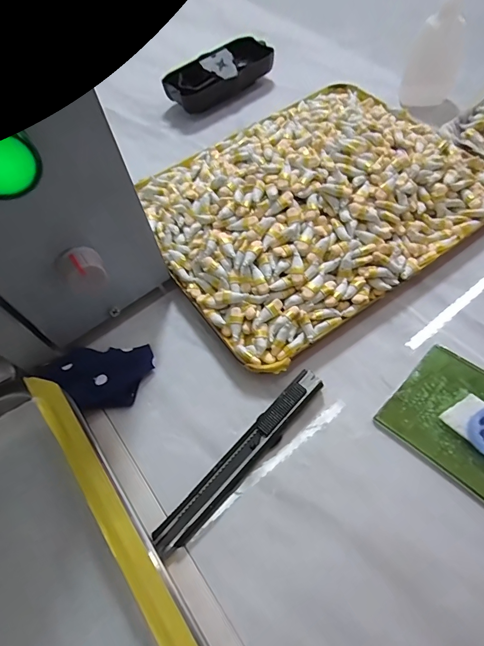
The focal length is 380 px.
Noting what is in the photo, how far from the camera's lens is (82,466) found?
203 millimetres

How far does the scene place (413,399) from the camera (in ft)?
0.717

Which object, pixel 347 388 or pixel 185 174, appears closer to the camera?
pixel 347 388

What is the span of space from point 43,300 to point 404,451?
0.720ft

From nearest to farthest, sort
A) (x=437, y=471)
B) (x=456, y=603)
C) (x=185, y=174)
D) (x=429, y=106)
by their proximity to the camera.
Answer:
(x=456, y=603) < (x=437, y=471) < (x=185, y=174) < (x=429, y=106)

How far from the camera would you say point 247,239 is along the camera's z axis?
0.255 metres

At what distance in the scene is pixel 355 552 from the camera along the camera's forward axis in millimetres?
190

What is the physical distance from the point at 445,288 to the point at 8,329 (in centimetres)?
27.4

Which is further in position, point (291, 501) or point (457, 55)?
point (457, 55)

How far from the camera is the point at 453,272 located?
0.865ft

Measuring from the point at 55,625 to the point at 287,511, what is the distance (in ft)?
0.410

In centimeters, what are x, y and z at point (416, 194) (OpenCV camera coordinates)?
(12.8, -9.4, 27.7)

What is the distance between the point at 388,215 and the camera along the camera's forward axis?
0.263 metres

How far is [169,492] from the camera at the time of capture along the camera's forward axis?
210 mm

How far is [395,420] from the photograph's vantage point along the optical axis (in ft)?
0.703

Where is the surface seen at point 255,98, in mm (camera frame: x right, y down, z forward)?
(13, -224, 378)

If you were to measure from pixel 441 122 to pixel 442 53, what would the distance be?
5.8cm

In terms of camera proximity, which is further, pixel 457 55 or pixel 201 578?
pixel 457 55

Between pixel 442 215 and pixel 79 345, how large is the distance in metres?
0.272

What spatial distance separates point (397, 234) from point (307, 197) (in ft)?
0.227

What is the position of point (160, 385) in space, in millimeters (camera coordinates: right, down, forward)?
(-52, 40, 242)

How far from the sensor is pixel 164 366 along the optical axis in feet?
0.811

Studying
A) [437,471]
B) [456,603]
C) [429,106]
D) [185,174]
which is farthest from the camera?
[429,106]
